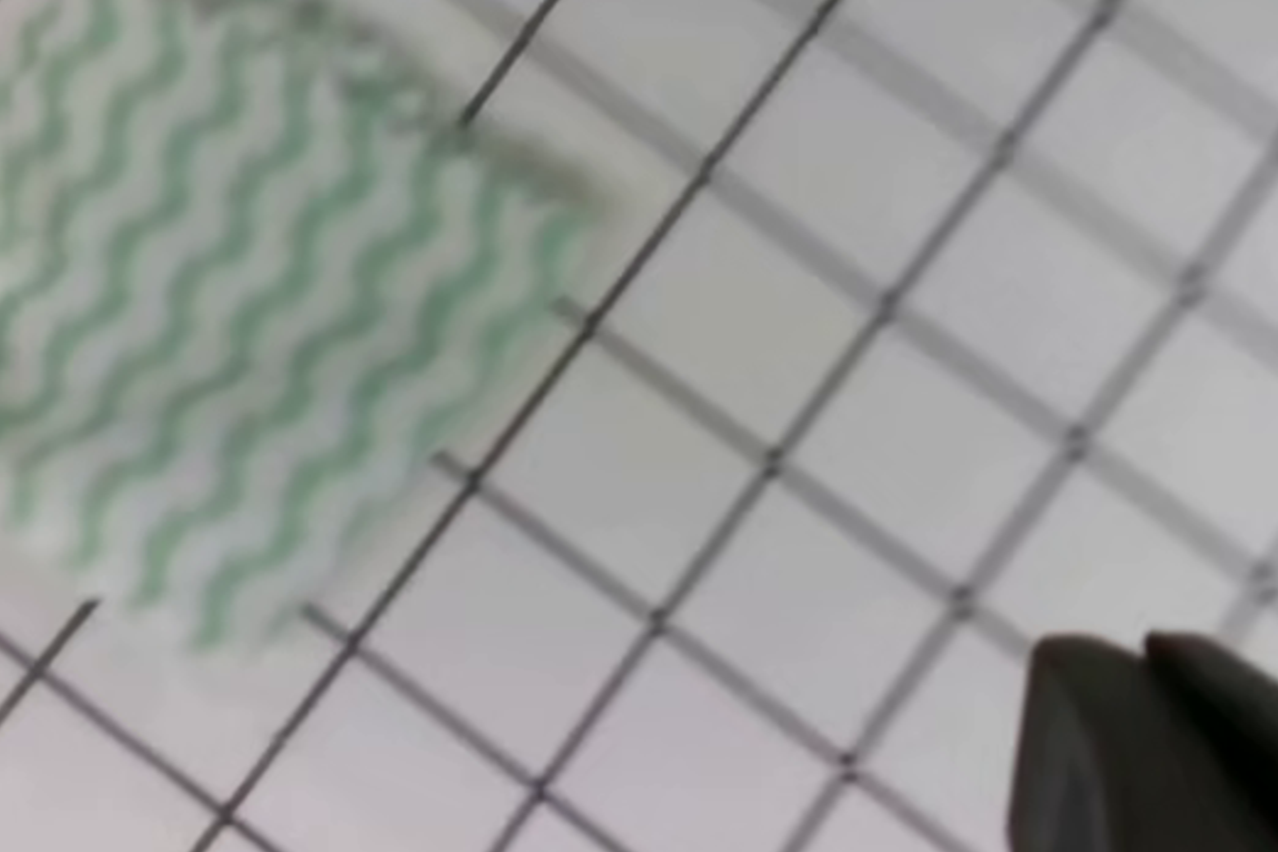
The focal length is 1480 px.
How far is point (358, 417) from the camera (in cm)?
30.4
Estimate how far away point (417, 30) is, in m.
0.325
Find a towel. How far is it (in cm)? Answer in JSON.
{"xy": [204, 319], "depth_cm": 29.9}
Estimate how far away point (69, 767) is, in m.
0.295
